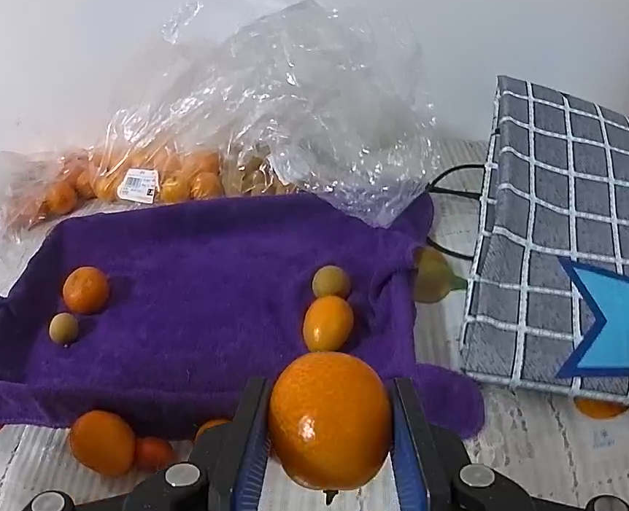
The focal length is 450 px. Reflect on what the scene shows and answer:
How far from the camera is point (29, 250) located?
446 millimetres

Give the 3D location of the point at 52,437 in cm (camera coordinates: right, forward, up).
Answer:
(-18.8, 26.1, -12.7)

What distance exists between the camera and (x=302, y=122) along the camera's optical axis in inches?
16.09

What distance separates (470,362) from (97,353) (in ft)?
0.88

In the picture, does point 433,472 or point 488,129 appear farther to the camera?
point 488,129

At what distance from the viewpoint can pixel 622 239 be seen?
1.001 ft

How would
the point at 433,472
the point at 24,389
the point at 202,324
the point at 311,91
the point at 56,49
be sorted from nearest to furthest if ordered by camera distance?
the point at 433,472 < the point at 24,389 < the point at 202,324 < the point at 311,91 < the point at 56,49

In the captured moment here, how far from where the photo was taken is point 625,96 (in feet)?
1.55

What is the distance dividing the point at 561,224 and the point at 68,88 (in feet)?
1.95

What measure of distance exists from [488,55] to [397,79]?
9.37 inches

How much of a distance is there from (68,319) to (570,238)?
40.8 cm

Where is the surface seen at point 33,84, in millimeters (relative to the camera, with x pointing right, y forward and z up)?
(-389, 502, 240)

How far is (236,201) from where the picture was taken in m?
0.40

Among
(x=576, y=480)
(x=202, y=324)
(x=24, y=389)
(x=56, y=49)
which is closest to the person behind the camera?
(x=576, y=480)

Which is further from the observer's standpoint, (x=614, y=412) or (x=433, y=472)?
(x=614, y=412)

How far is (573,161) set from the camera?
1.156 ft

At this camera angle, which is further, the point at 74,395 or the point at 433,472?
the point at 74,395

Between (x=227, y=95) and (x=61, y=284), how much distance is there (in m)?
0.26

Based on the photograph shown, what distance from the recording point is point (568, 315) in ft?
0.88

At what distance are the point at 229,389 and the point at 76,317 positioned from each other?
0.548 ft

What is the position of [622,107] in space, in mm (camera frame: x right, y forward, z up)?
(416, 484, 208)

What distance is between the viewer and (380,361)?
0.878 feet

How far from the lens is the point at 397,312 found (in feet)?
0.91
